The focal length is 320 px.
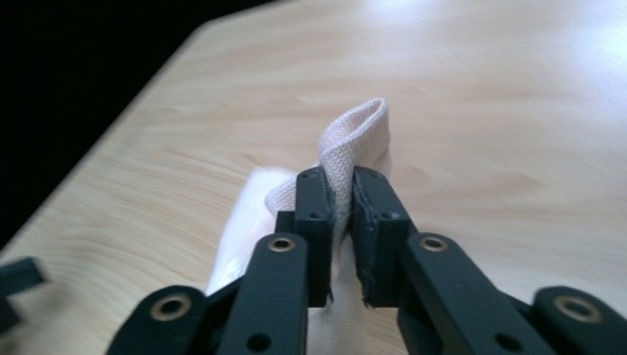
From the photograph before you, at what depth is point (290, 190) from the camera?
3.95 inches

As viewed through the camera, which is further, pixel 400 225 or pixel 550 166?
pixel 550 166

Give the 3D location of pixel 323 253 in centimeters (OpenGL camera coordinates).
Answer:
(0.2, -1.8, -7.7)

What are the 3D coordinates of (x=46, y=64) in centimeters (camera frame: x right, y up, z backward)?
(-37.3, 15.8, -44.7)

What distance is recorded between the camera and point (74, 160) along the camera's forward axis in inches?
18.55

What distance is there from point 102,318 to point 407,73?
26.8 centimetres

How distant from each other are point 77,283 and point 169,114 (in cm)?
19.7

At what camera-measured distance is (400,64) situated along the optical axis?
0.23 metres

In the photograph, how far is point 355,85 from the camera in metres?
0.24

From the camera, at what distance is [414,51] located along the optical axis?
0.766ft

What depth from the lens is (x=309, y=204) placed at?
0.274ft

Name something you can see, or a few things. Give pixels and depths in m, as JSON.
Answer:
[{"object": "cream sock", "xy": [355, 139], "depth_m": 0.110}]

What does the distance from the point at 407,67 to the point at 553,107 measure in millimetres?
96

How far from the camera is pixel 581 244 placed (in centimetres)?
11.9

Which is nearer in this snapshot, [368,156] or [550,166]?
[368,156]

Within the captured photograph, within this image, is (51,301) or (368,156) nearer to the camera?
(368,156)

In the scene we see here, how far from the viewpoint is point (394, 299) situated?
0.08 m

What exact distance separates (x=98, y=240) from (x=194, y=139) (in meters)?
0.12
